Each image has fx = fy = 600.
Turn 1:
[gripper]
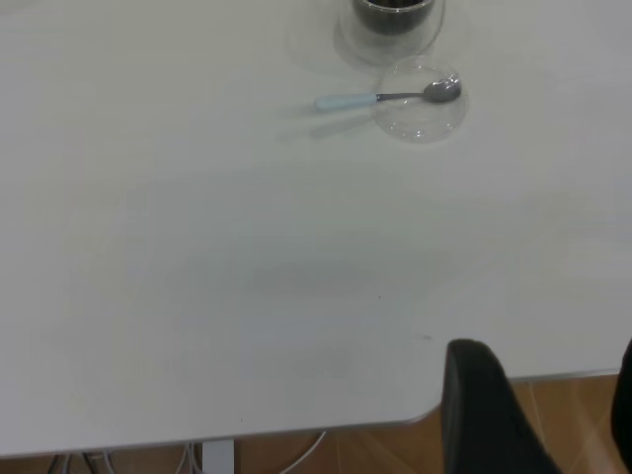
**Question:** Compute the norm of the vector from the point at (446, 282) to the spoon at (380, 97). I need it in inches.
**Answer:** around 7.6 in

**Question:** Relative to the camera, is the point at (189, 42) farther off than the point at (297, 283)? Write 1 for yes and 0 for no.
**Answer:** 1

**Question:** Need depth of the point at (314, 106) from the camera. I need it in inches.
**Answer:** around 22.6 in

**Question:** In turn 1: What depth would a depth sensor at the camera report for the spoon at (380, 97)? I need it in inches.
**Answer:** around 22.6 in

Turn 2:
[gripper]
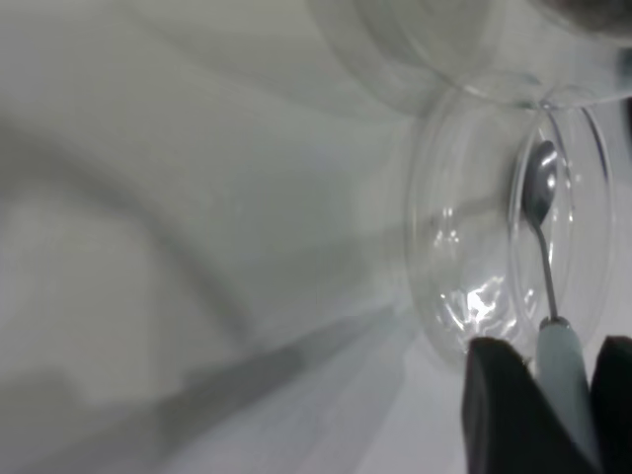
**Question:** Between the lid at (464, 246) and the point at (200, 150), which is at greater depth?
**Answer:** the lid at (464, 246)

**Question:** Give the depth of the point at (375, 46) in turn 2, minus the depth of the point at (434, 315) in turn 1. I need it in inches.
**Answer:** -13.2 in

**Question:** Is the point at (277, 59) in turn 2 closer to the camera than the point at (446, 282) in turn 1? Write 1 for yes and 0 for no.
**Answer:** 1

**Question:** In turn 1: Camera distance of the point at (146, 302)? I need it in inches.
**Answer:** around 19.4 in

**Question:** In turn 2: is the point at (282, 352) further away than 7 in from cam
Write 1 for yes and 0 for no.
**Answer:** 0

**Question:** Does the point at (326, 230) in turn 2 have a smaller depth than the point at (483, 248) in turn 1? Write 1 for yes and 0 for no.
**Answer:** 1

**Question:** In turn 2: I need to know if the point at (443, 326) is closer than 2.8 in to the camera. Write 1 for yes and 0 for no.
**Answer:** 0

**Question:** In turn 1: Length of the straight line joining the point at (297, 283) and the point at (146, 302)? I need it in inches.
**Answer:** around 4.8 in

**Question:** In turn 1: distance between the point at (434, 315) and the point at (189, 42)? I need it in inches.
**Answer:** around 14.2 in

